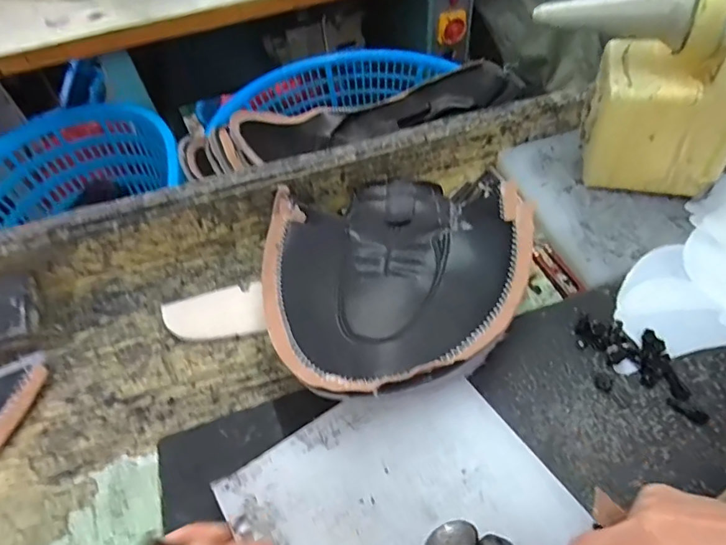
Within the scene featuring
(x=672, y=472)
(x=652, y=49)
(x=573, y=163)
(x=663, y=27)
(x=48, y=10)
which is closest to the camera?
(x=672, y=472)

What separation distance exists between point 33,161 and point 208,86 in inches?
26.95

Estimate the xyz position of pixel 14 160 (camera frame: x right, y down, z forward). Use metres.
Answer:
(-0.763, -0.244, 1.064)

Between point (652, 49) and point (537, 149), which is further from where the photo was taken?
point (537, 149)

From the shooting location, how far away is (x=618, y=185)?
19.95 inches

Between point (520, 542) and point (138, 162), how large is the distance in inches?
46.60

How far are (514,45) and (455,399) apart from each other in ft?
4.076

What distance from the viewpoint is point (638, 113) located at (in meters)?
0.444

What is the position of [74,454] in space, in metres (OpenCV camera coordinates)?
(-0.249, 0.157, 0.420)

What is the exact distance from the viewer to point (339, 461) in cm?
34.7

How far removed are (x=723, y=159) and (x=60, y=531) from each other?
66.3cm

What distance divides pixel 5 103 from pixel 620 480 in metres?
1.600

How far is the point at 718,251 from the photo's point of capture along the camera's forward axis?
1.491 ft

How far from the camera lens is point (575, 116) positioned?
57.2 centimetres

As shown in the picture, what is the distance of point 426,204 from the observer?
1.547 ft

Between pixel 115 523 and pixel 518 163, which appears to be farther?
pixel 518 163

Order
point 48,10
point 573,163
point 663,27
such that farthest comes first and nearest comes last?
point 48,10 > point 573,163 > point 663,27

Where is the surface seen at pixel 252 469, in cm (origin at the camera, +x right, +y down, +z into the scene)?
(-8.0, 14.1, 34.8)

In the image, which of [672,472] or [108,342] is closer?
[672,472]

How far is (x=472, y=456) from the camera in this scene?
1.125 ft

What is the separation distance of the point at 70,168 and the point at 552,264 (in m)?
1.121

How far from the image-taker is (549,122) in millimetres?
575

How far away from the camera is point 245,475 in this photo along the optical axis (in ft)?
1.135
